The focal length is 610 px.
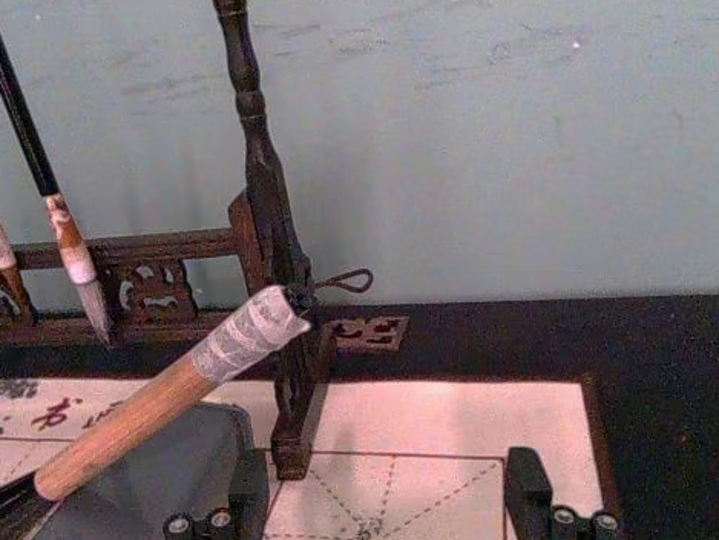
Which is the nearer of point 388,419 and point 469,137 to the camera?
point 388,419

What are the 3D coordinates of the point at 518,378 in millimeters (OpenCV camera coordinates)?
(84, 57, 317)

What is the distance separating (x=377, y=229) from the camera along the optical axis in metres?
0.40

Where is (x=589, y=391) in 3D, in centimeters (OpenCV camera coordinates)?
(11.4, 6.0, 29.7)

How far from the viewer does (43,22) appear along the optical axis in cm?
36.9

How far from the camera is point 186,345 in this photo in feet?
1.29

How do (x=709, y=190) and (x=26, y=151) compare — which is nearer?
(x=26, y=151)

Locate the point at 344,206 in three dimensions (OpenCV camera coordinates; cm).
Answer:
(-1.0, -4.1, 39.1)

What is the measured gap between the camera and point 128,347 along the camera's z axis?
404 millimetres

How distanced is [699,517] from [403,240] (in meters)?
0.22

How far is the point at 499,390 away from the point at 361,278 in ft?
0.44

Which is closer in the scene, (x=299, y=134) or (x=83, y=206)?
(x=299, y=134)

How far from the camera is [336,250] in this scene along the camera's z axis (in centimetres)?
40.8

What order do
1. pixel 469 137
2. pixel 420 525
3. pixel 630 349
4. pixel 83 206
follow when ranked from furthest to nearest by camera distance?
pixel 83 206 → pixel 469 137 → pixel 630 349 → pixel 420 525

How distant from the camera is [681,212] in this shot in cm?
35.1

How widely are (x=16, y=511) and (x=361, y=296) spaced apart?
25.3 cm

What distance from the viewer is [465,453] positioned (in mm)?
279

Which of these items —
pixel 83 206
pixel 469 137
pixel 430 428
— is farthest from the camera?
pixel 83 206

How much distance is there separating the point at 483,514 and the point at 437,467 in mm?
33

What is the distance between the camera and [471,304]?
0.40m

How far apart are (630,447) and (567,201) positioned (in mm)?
152

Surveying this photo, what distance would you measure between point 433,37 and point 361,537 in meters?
0.26

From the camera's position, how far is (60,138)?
1.333ft
